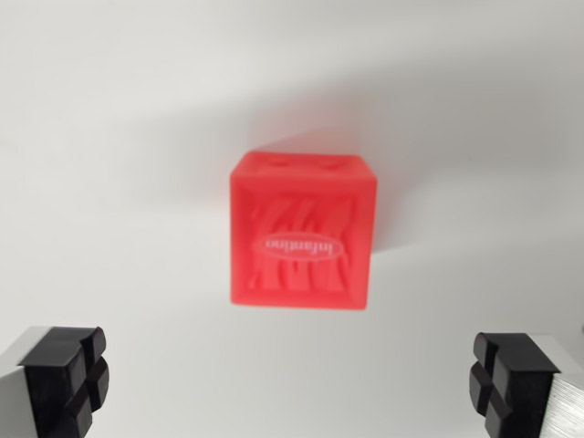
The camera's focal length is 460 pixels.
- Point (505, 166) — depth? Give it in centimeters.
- Its depth is about 21.8cm.
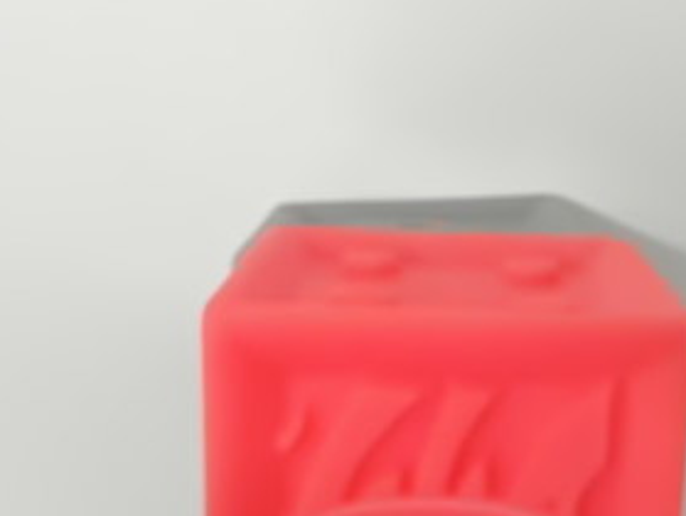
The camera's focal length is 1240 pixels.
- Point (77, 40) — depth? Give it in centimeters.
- Its depth is about 23.6cm.
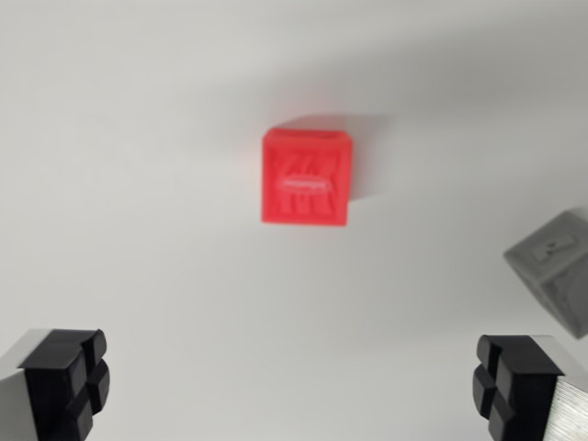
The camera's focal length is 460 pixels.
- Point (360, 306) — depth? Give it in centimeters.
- Its depth is about 36.4cm.
